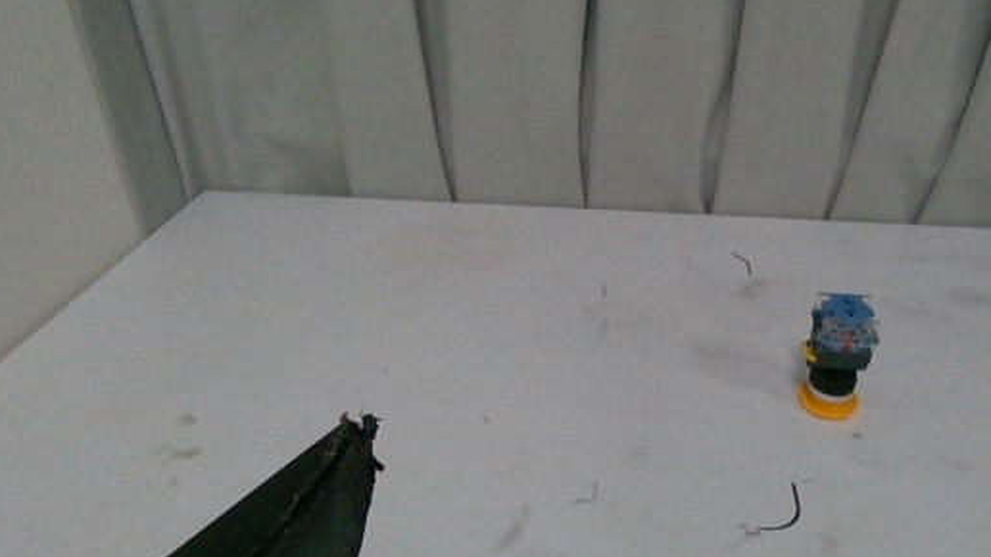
Prompt: Find the yellow button and give the pixel. Don't guess: give "can't see it" if it isn't shown.
Response: [838, 356]

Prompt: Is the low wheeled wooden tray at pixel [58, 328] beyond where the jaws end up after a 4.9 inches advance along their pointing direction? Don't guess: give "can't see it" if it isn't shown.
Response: can't see it

